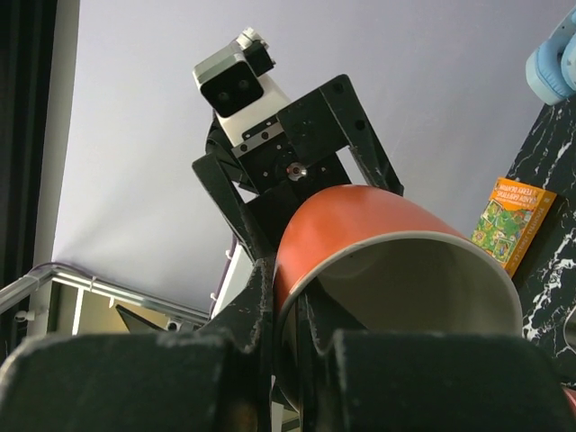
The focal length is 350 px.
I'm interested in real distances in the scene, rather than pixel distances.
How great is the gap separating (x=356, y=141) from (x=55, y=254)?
93.5 cm

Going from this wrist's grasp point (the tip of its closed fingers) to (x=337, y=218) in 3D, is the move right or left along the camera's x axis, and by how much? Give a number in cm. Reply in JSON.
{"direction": "right", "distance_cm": 1.8}

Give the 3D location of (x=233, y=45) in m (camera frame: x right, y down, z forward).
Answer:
(-0.044, -0.131, 0.263)

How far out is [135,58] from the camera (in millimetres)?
727

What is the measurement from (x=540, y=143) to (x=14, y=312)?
3.253 metres

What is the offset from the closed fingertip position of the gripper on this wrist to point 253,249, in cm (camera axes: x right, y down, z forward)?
(-2.4, 0.1, 9.1)

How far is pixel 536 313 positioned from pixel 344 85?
0.475 metres

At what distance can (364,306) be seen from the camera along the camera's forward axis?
0.178 m

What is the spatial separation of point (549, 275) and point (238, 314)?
58.6 cm

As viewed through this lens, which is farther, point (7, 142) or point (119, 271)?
point (7, 142)

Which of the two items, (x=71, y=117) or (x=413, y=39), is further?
(x=71, y=117)

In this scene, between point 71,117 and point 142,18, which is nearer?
point 142,18

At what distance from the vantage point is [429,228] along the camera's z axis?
0.104 m

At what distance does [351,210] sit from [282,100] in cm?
18.8

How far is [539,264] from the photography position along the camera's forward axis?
539 millimetres

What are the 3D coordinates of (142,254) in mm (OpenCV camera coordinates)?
(-373, 86, 879)

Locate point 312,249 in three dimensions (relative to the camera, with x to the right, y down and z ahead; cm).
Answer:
(0.7, 1.0, 11.5)

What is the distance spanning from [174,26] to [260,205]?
23.40 inches

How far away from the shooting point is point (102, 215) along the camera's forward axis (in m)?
0.852

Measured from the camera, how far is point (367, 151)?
24.8cm

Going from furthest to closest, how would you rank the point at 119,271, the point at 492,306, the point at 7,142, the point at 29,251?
the point at 29,251, the point at 7,142, the point at 119,271, the point at 492,306

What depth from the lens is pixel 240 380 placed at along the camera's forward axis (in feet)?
0.143

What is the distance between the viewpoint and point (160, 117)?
764 mm

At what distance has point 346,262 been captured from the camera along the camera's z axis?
19.1 centimetres

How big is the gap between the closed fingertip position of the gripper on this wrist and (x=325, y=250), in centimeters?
4.4

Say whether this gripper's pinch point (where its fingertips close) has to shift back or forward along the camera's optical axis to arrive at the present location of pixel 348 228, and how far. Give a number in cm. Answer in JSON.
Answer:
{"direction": "back", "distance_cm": 3.5}

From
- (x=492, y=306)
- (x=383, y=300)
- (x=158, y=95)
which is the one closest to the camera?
(x=492, y=306)
